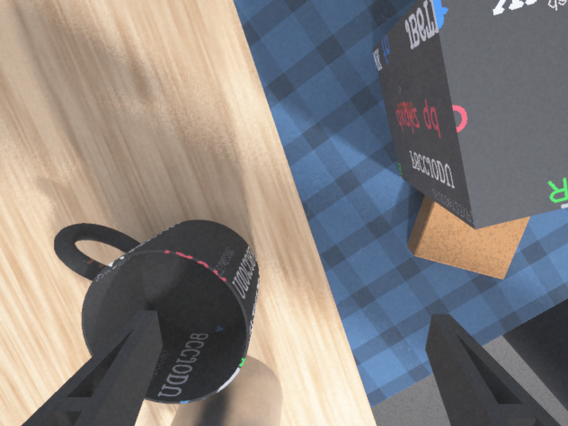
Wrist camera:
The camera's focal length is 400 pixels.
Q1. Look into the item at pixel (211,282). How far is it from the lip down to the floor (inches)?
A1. ~2.5 in

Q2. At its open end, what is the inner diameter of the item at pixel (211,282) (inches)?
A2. ~3.2 in

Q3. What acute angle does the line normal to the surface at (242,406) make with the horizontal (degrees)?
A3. ~0 deg

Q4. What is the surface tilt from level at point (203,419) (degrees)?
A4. ~90 deg

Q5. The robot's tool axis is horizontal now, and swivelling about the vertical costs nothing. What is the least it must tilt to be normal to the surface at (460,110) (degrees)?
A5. ~90 deg

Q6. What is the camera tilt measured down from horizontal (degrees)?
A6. ~76 deg

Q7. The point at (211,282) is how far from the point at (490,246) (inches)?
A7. ~6.7 in

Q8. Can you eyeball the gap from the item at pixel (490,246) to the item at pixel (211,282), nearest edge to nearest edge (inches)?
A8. ~3.7 in

